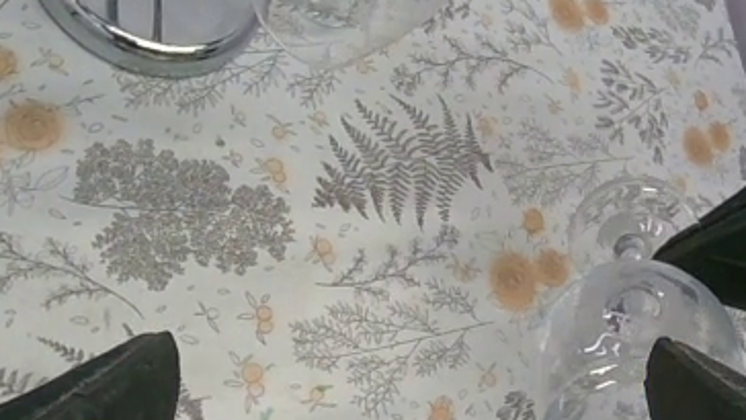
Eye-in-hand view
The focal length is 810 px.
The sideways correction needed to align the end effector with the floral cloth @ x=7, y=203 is 21.8 cm left.
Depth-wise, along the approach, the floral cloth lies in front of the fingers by 20.9 cm.
